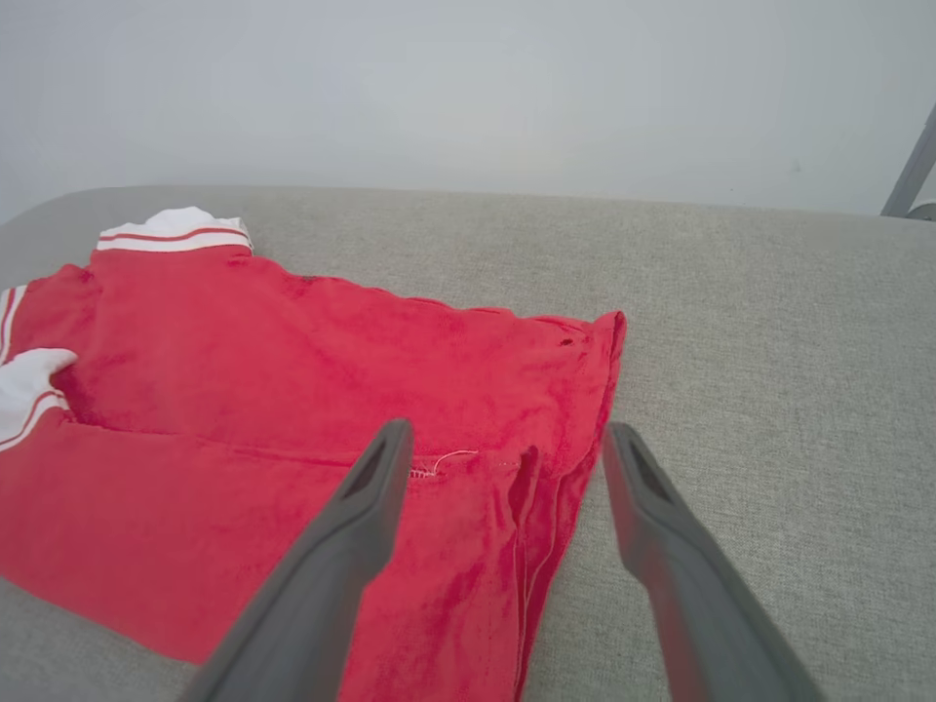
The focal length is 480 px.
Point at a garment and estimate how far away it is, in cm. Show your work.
Location: (266, 390)
Endpoints: (185, 660), (281, 267)
Apparent size = √((281 − 185)² + (660 − 267)²) = 405 px
Real size ≈ 22.4 cm
Distance from the camera = focal length × real size / apparent size = 480 × 22.4 / 405 = 26.5 cm
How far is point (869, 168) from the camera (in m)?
0.468
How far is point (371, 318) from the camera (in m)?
0.296
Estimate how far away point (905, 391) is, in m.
0.242
